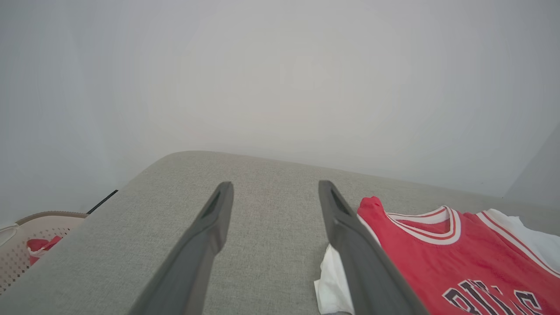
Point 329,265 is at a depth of 0.228 m.
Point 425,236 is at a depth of 0.293 m.
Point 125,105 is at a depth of 0.636 m.
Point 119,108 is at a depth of 0.645 m.
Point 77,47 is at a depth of 0.566 m.
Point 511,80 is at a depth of 0.503 m.
